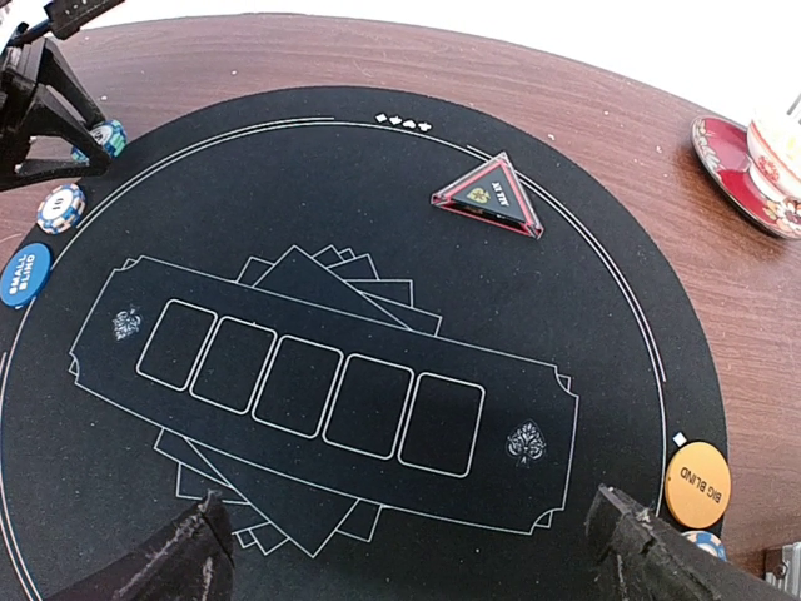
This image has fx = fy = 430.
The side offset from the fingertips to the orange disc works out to 15.7 cm to the right.
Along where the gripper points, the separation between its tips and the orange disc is 6.3 cm.
